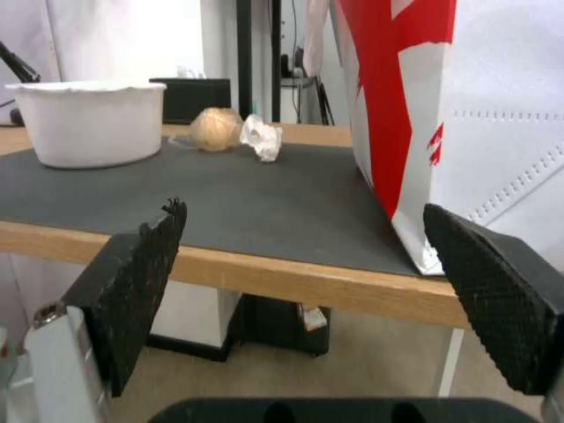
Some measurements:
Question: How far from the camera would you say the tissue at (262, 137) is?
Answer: 0.496 metres

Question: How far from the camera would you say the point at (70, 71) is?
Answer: 1.026 metres

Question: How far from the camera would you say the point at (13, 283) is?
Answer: 1.167 metres

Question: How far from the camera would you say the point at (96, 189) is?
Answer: 0.379 metres

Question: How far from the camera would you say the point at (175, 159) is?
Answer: 0.495 metres

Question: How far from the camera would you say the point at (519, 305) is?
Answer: 0.074 metres

